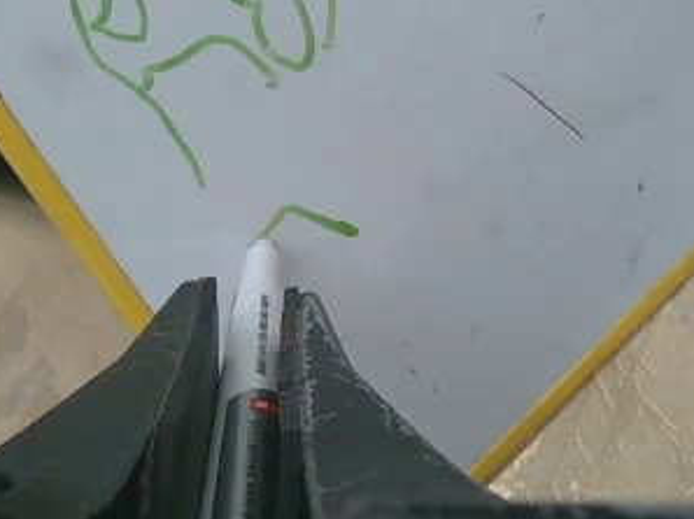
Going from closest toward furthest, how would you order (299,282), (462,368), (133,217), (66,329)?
(133,217)
(299,282)
(462,368)
(66,329)

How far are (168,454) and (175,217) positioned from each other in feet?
0.359

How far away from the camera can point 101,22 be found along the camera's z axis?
179mm

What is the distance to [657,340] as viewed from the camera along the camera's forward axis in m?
0.265

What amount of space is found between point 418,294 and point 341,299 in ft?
0.070

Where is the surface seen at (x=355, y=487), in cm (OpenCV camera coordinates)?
(0.1, 1.9, 7.9)

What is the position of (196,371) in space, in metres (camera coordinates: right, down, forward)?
(-0.018, 0.013, 0.111)

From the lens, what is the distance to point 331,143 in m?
0.207

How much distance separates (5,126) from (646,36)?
17.1 cm

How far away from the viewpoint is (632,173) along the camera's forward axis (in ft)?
0.831

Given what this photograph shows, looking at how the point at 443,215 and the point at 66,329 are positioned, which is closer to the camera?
the point at 443,215

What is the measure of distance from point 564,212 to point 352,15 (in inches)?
3.15

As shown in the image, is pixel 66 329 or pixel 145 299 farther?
pixel 66 329

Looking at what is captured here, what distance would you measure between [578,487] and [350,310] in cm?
8.1

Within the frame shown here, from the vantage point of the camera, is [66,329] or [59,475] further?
[66,329]

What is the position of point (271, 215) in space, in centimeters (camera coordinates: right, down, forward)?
(-1.7, -1.0, 20.2)

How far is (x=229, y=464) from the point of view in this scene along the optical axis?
10.8 centimetres

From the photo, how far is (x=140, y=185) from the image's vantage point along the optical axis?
0.187m

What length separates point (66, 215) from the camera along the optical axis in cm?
18.1

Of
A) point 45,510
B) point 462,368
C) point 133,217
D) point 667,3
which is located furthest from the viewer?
point 667,3

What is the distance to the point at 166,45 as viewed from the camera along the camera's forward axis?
0.612 ft

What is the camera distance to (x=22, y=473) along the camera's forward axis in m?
0.076

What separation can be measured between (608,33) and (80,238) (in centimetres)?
15.0
